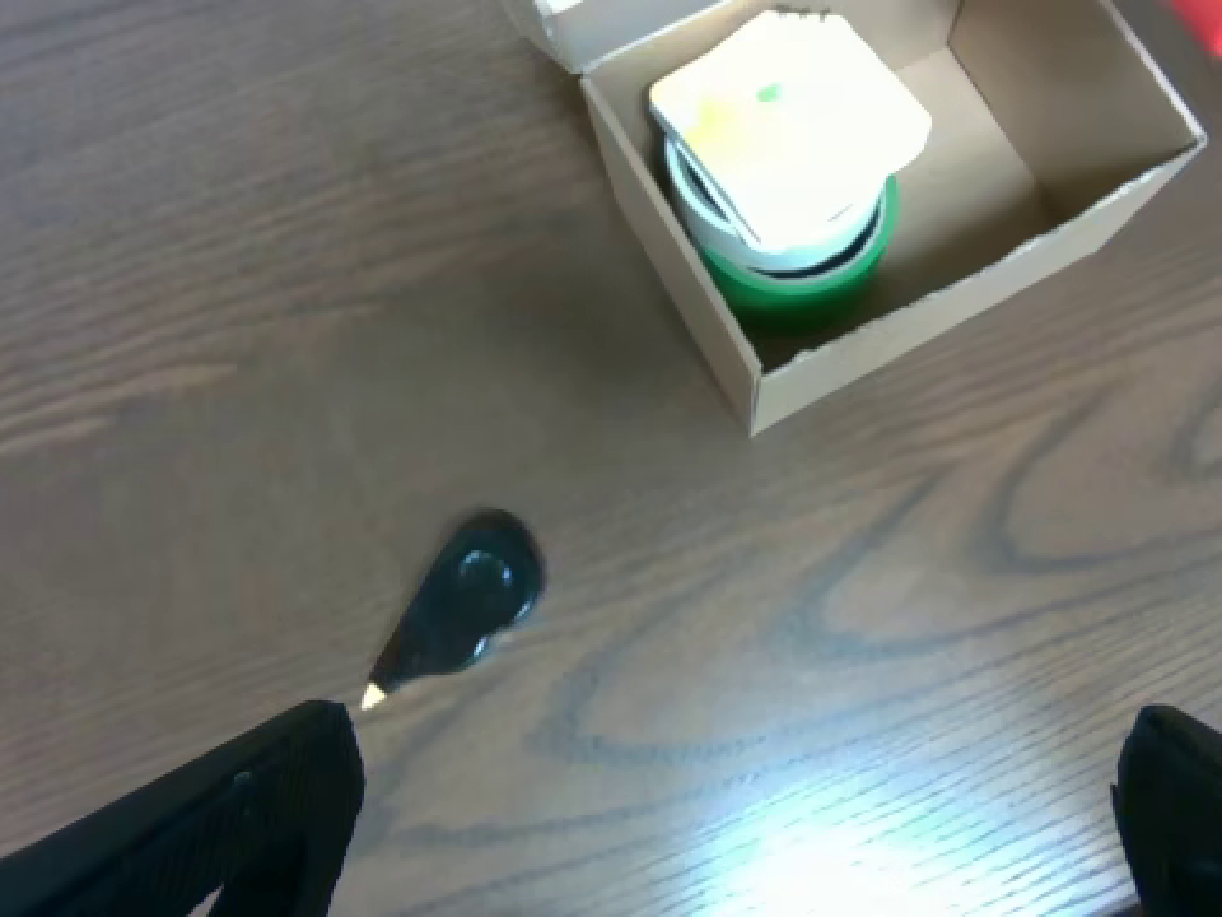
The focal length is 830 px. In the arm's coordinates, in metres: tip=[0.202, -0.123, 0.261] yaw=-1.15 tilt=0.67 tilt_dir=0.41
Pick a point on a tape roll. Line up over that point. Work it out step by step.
Tape roll: pixel (711, 230)
Where the gripper would land: (719, 667)
Offset right in the image ≈ -0.006 m
Offset up in the image ≈ 0.164 m
Image right, in the arm's axes = (cos(yaw), sin(yaw)) = (cos(-1.15), sin(-1.15)) = (0.408, -0.913)
Image up, in the arm's axes = (-sin(yaw), cos(yaw)) = (0.913, 0.408)
Move = offset right × image right + offset up × image up = -0.006 × (0.408, -0.913) + 0.164 × (0.913, 0.408) = (0.147, 0.072) m
Goal = tip + move = (0.202, -0.123) + (0.147, 0.072) = (0.349, -0.051) m
Length of the move = √(0.147² + 0.072²) = 0.164 m
Lined up before moving (within 0.02 m)? 0.164 ≥ 0.02, so no
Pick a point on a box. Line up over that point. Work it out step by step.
Box: pixel (1067, 131)
Where the gripper would land: (719, 667)
Offset right in the image ≈ 0.152 m
Offset up in the image ≈ 0.233 m
Image right, in the arm's axes = (cos(yaw), sin(yaw)) = (cos(-1.15), sin(-1.15)) = (0.408, -0.913)
Image up, in the arm's axes = (-sin(yaw), cos(yaw)) = (0.913, 0.408)
Move = offset right × image right + offset up × image up = 0.152 × (0.408, -0.913) + 0.233 × (0.913, 0.408) = (0.275, -0.044) m
Goal = tip + move = (0.202, -0.123) + (0.275, -0.044) = (0.477, -0.167) m
Length of the move = √(0.275² + (-0.044)²) = 0.278 m
Lined up before moving (within 0.02 m)? 0.278 ≥ 0.02, so no
